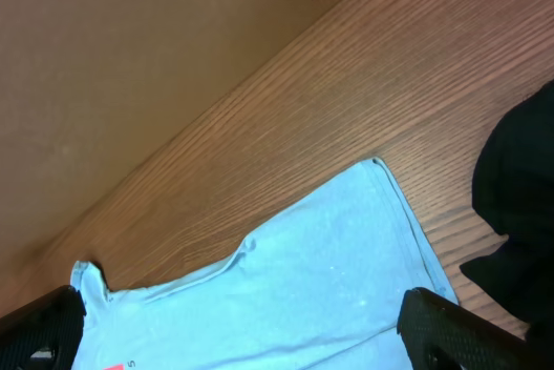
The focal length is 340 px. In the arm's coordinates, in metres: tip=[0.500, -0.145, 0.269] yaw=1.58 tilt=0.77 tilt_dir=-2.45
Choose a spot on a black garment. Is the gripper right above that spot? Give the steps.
Black garment: pixel (528, 168)
Spot straight below the gripper: (391, 251)
Gap right in the picture ≈ 0.107 m
Gap up in the picture ≈ 0.070 m
Picture right, in the arm's axes = (cos(yaw), sin(yaw)) = (cos(1.58), sin(1.58)) = (-0.009, 1.000)
Picture up, in the arm's axes = (-sin(yaw), cos(yaw)) = (-1.000, -0.009)
Move = gap right × picture right + gap up × picture up = 0.107 × (-0.009, 1.000) + 0.070 × (-1.000, -0.009) = (-0.071, 0.106) m
New position = tip + move = (0.500, -0.145) + (-0.071, 0.106) = (0.429, -0.039) m
Distance to move = √((-0.071)² + 0.106²) = 0.128 m
Lined up (within 0.02 m)? 0.128 ≥ 0.02, so no
